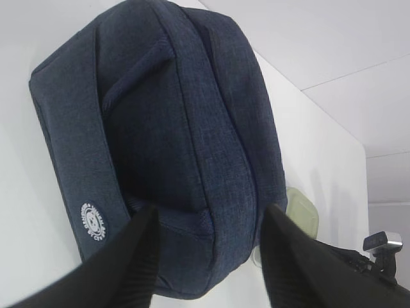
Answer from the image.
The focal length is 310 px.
How far should I advance the hand so its fingertips are level with the lunch bag near x=173, y=147? Measure in cm.
Answer: About 8.6 centimetres along the axis.
how far is the lunch bag near x=173, y=147 off the gripper centerline, left or right? Measure in cm.
Answer: About 2.3 centimetres to the left, I think.
